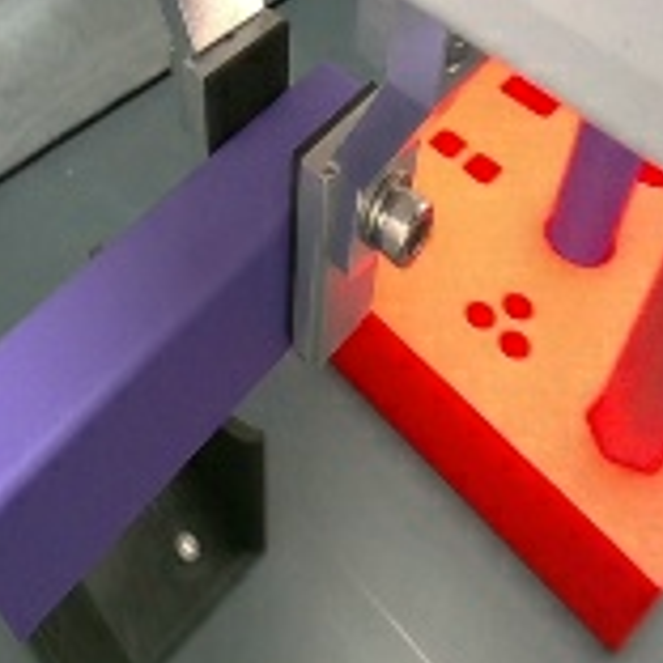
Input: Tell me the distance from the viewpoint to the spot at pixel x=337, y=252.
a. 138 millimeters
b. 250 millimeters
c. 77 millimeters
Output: a. 138 millimeters
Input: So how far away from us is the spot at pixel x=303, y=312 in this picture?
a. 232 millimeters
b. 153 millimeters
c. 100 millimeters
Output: b. 153 millimeters
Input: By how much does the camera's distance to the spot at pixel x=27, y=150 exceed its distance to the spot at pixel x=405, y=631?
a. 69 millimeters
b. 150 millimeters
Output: b. 150 millimeters
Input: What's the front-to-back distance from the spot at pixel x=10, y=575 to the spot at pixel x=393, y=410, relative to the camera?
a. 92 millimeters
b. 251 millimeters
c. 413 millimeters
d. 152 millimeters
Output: b. 251 millimeters
